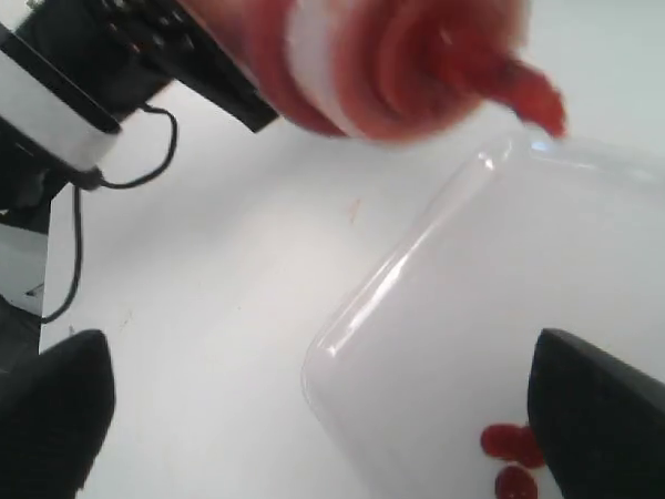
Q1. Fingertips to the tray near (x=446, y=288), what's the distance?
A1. 0.188 m.

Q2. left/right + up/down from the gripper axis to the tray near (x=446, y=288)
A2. Right: 0.073 m, down: 0.052 m.

